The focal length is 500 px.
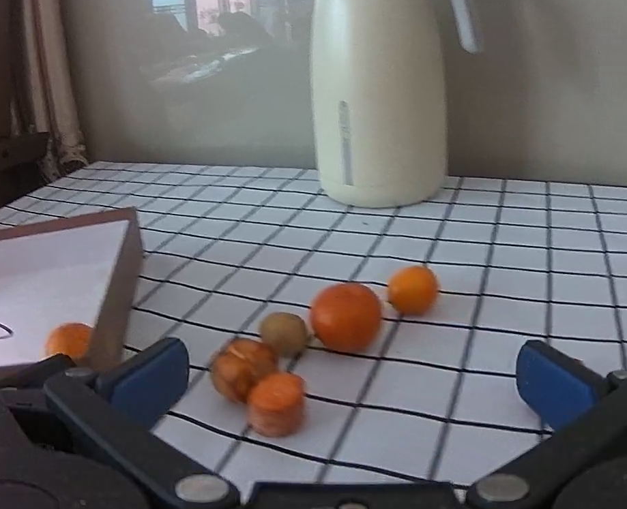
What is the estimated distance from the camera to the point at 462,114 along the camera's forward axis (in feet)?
1.78

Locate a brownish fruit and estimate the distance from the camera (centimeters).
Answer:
(285,334), 28.8 centimeters

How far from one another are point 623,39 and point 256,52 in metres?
0.45

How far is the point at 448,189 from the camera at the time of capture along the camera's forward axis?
0.51 meters

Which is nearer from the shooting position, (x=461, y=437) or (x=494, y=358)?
(x=461, y=437)

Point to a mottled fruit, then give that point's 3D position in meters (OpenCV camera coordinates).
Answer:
[244,368], at (-0.035, 0.057, 0.250)

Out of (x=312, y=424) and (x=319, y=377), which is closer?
(x=312, y=424)

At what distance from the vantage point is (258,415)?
0.775 feet

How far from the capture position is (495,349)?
0.28m

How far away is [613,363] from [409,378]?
120 millimetres

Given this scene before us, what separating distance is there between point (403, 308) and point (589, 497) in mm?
267

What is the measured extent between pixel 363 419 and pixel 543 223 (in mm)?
271

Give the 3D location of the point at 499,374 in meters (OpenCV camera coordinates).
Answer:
(0.101, 0.067, 0.261)

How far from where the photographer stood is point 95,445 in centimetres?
6.9

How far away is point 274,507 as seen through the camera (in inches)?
2.22

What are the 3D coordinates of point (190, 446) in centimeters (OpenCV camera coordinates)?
(-6.3, 9.7, 23.9)

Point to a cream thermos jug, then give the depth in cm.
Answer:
[377,68], 42.7 cm

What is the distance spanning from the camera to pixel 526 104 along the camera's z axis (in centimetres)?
50.9

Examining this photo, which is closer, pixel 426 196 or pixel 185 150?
pixel 426 196

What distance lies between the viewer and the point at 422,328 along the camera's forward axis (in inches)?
12.15
